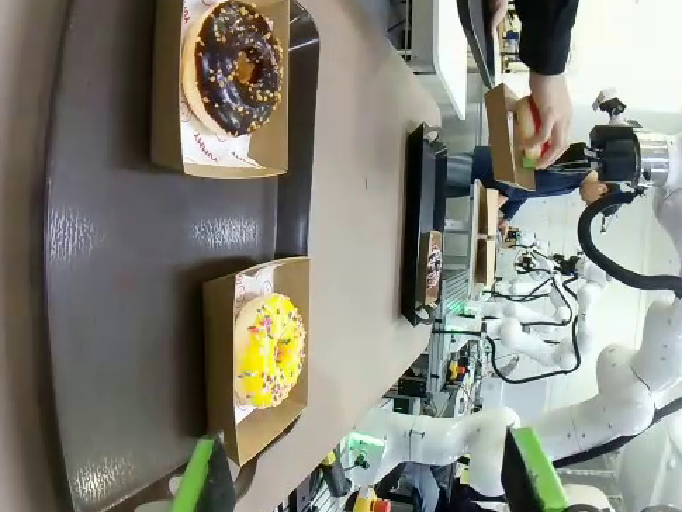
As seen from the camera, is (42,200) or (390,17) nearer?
(42,200)

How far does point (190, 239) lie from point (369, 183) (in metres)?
0.408

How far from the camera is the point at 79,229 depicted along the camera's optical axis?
0.247 m

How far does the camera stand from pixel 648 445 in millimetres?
3559

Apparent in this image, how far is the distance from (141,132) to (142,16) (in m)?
0.073

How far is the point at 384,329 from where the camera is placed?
833 millimetres

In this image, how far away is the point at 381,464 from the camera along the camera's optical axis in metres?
1.117

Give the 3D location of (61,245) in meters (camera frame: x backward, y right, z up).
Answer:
(-0.236, -0.145, 0.007)

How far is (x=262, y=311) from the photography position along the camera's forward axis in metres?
0.382

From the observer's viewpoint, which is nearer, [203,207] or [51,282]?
[51,282]

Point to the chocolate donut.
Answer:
(232, 65)

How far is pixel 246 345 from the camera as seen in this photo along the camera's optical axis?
0.365m

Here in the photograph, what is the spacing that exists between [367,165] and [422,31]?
815mm

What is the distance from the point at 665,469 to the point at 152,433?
4.137m

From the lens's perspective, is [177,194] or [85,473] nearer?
[85,473]

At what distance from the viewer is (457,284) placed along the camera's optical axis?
2.776 meters

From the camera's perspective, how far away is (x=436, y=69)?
128.2 cm

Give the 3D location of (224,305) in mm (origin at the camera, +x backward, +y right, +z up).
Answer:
(-336, -79, -33)
